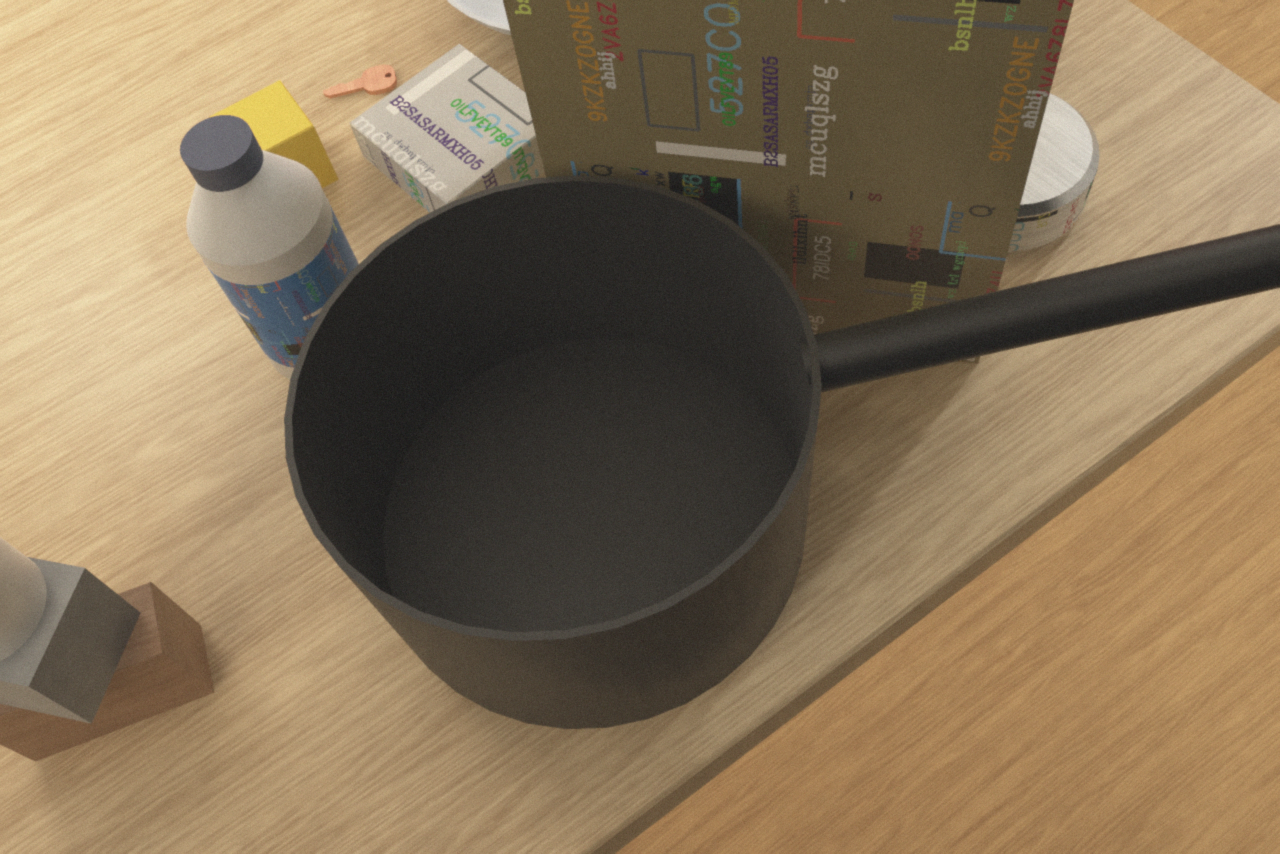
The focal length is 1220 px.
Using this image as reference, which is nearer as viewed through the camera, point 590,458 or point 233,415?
point 590,458

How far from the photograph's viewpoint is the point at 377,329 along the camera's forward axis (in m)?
0.514

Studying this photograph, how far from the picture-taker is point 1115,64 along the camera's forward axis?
65.4 centimetres

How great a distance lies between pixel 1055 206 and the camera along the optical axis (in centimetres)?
57.2

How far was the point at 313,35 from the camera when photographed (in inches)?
28.62

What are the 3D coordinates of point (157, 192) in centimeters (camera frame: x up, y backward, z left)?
(13.0, -67.6, 26.7)

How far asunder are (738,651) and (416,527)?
16.0cm

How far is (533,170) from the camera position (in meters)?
0.648

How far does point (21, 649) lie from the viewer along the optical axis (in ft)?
1.439

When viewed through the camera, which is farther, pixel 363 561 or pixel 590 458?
pixel 590 458

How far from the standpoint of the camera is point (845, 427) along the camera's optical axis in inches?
22.10

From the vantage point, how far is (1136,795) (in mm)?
1188

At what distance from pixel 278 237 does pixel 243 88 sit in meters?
0.239

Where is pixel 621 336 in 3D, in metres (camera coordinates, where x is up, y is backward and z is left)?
(0.044, -0.591, 0.009)

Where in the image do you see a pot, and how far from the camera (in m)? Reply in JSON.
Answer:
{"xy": [617, 430], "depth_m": 0.568}

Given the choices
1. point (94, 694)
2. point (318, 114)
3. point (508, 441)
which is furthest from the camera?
point (318, 114)

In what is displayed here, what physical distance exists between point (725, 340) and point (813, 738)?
793 mm

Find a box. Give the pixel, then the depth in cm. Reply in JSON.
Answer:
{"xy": [451, 132], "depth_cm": 63.9}
